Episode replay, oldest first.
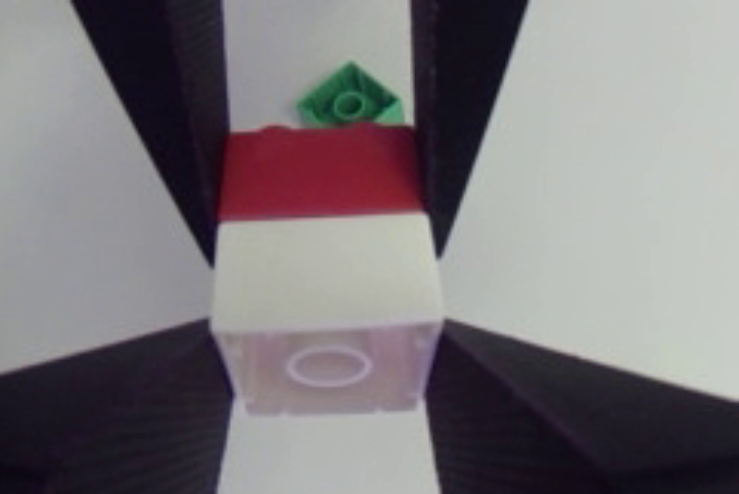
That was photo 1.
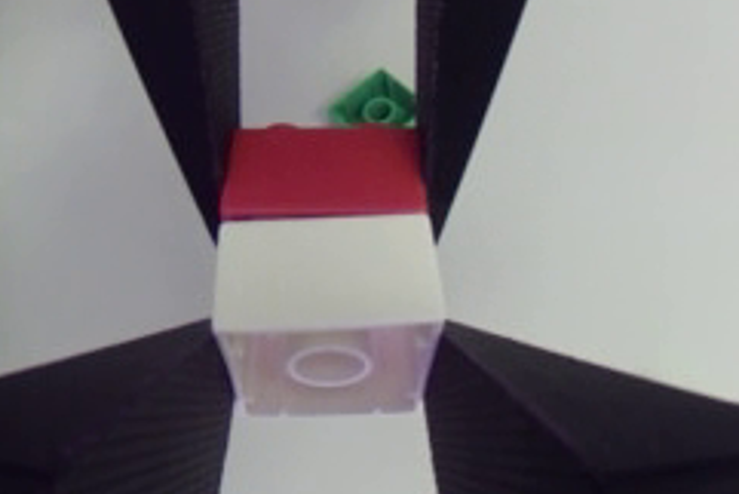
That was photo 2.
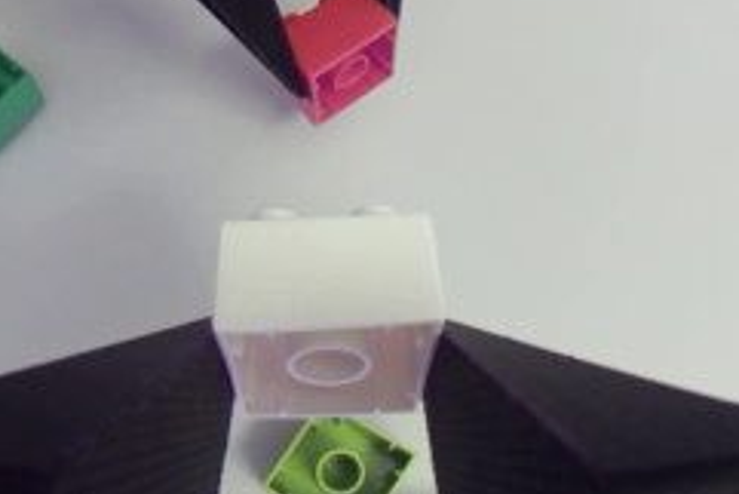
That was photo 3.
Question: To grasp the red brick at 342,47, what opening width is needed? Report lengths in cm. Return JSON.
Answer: {"estimate_cm": 3.2}

